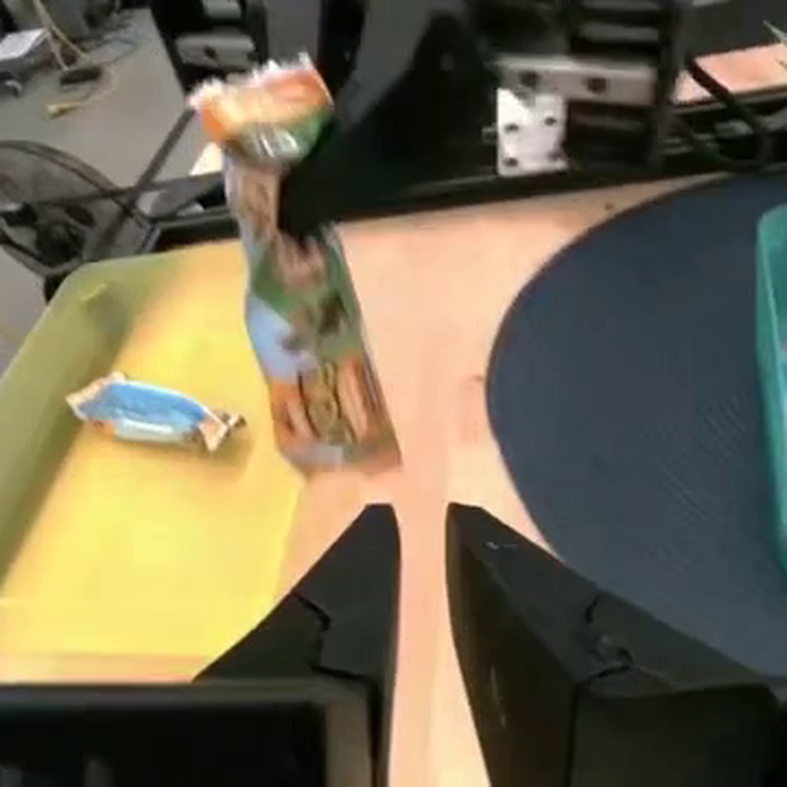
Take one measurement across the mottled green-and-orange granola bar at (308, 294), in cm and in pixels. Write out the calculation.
Actual size ~ 12.0 cm
Edges: (255, 71), (348, 462)
Apparent size = sqrt((348 - 255)**2 + (462 - 71)**2) = 402 px
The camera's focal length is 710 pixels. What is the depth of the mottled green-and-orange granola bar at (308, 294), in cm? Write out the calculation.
Depth = focal length * actual size / apparent size = 710 * 12.0 / 402 = 21.2 cm
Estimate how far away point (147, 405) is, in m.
0.43
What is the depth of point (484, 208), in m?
0.53
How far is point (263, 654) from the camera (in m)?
0.06
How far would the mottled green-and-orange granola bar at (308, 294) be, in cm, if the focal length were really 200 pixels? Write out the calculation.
Depth = focal length * actual size / apparent size = 200 * 12.0 / 402 = 6.0 cm
